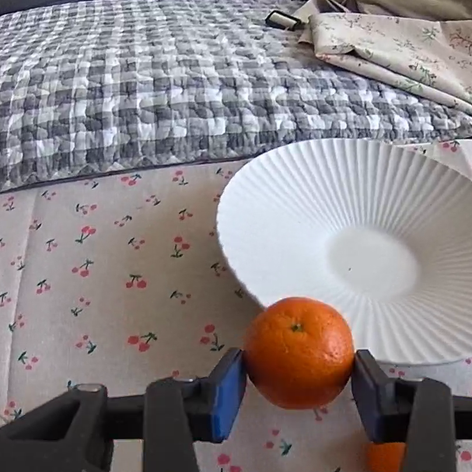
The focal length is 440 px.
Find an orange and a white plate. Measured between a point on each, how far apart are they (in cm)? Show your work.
Orange: pixel (297, 344), depth ≈ 13.8 cm
White plate: pixel (378, 231), depth ≈ 32.7 cm
Difference in the image plane ≈ 7.7 cm
Depth difference = 32.7 - 13.8 = 18.9 cm
Straight-line distance = √(difference in the image plane² + depth difference²) = √(7.7² + 18.9²) = 20.4 cm
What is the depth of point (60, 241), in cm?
28.9
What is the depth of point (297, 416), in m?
0.220
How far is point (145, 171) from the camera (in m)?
0.350
